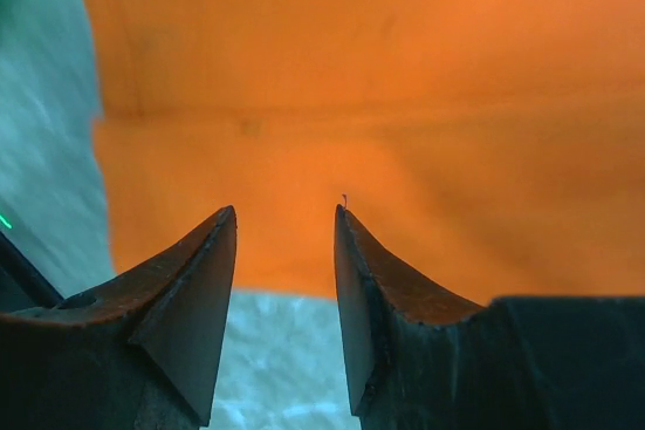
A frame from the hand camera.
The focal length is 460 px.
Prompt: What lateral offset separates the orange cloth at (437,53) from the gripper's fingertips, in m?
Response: I'd say 0.063 m to the right.

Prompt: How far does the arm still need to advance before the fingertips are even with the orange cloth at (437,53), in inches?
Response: Estimated 3.1 in.

